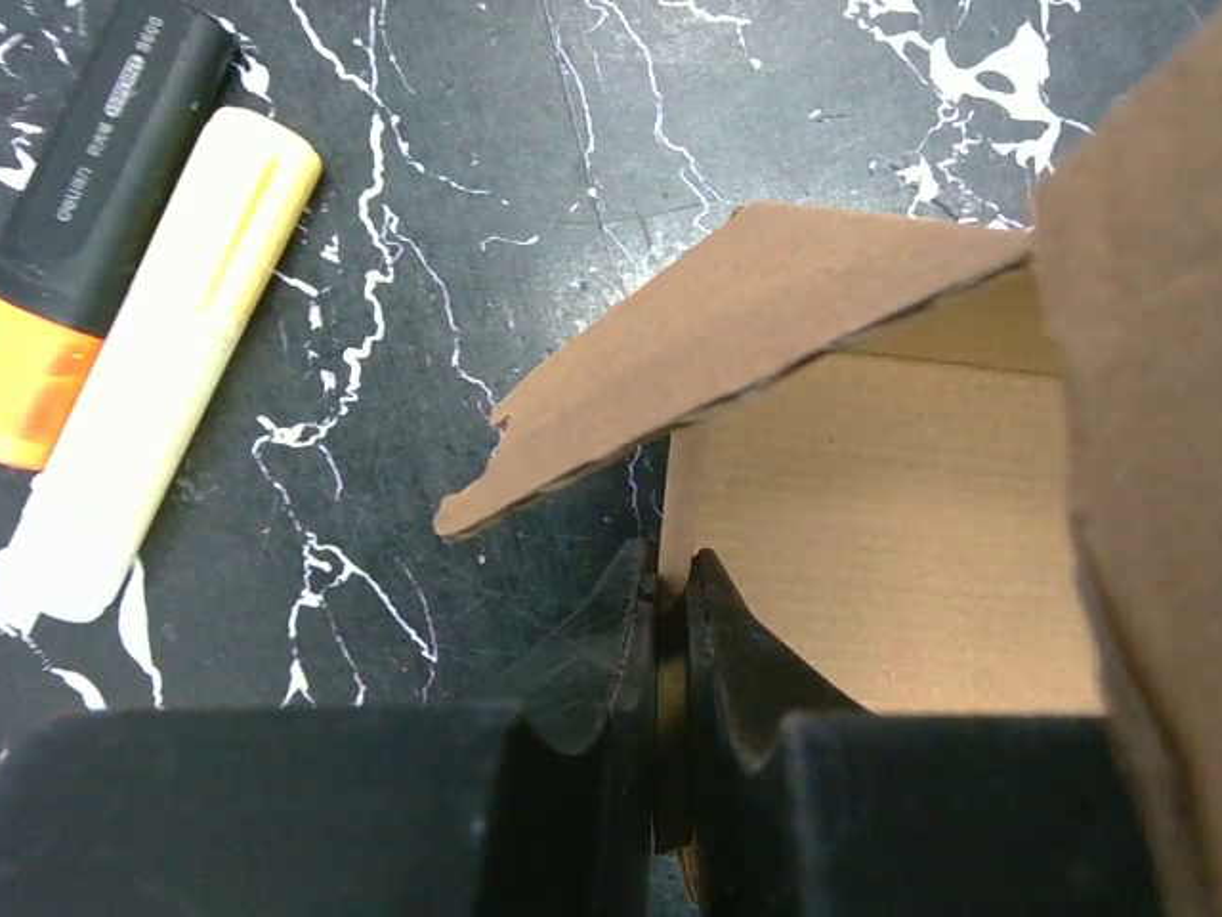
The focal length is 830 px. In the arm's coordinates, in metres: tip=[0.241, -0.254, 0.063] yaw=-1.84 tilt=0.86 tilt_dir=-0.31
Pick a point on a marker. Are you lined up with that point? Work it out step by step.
Marker: pixel (54, 277)
Going straight down, the gripper lands at: (665, 537)
Offset right in the picture ≈ -0.129 m
Offset up in the picture ≈ 0.057 m
Picture right, in the arm's axes = (cos(yaw), sin(yaw)) = (cos(-1.84), sin(-1.84)) = (-0.266, -0.964)
Picture up, in the arm's axes = (-sin(yaw), cos(yaw)) = (0.964, -0.266)
Move = offset right × picture right + offset up × picture up = -0.129 × (-0.266, -0.964) + 0.057 × (0.964, -0.266) = (0.089, 0.109) m
New position = tip + move = (0.241, -0.254) + (0.089, 0.109) = (0.330, -0.145) m
Distance to move = √(0.089² + 0.109²) = 0.141 m
Lined up (within 0.02 m)? 0.141 ≥ 0.02, so no
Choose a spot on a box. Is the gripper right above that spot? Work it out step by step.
Box: pixel (1033, 476)
Going straight down, the gripper lands at: (665, 537)
Offset right in the picture ≈ 0.085 m
Offset up in the picture ≈ 0.015 m
Picture right, in the arm's axes = (cos(yaw), sin(yaw)) = (cos(-1.84), sin(-1.84)) = (-0.266, -0.964)
Picture up, in the arm's axes = (-sin(yaw), cos(yaw)) = (0.964, -0.266)
Move = offset right × picture right + offset up × picture up = 0.085 × (-0.266, -0.964) + 0.015 × (0.964, -0.266) = (-0.008, -0.086) m
New position = tip + move = (0.241, -0.254) + (-0.008, -0.086) = (0.233, -0.340) m
Distance to move = √((-0.008)² + (-0.086)²) = 0.086 m
Lined up (within 0.02 m)? 0.086 ≥ 0.02, so no
